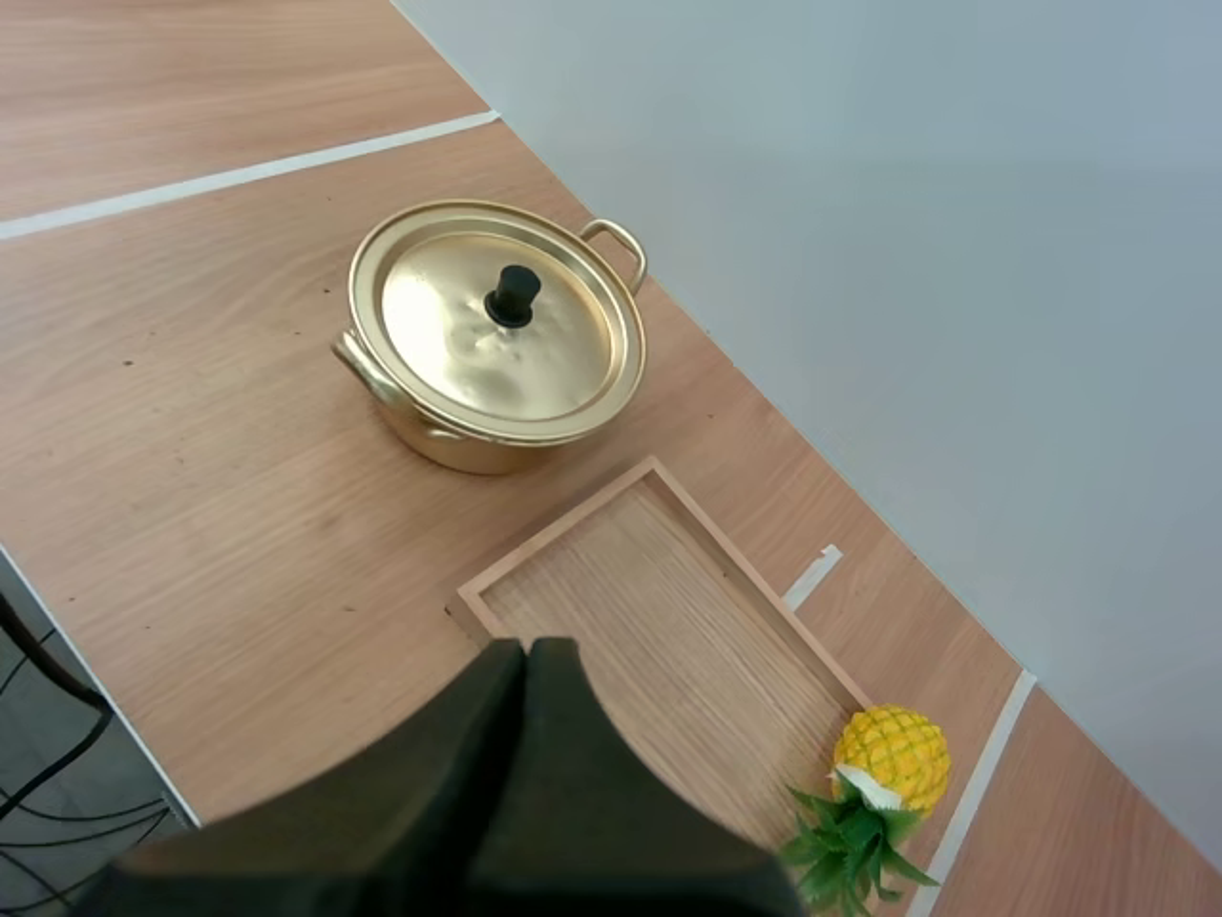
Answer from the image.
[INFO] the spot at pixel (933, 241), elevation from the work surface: 17.4 cm
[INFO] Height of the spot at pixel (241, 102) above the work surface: 0.0 cm
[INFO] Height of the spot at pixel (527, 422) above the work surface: 7.0 cm
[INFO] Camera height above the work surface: 37.5 cm
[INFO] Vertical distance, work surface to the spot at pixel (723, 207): 8.8 cm
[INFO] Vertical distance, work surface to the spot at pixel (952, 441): 8.8 cm
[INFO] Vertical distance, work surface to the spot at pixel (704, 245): 5.4 cm
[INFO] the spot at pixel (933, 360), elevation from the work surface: 11.9 cm
